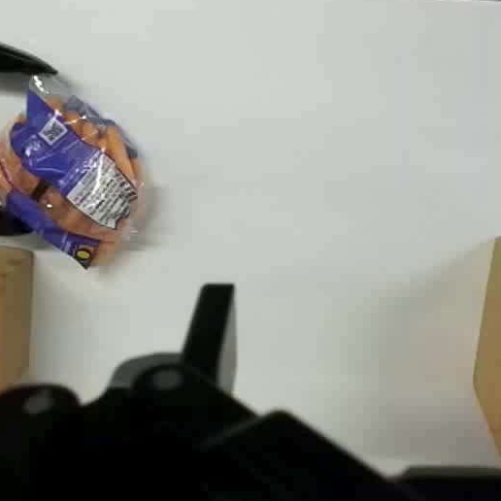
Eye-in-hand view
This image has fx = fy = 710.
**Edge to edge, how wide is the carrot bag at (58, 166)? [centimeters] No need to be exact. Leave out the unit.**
9

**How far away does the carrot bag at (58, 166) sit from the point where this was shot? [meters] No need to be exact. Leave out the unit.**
0.44

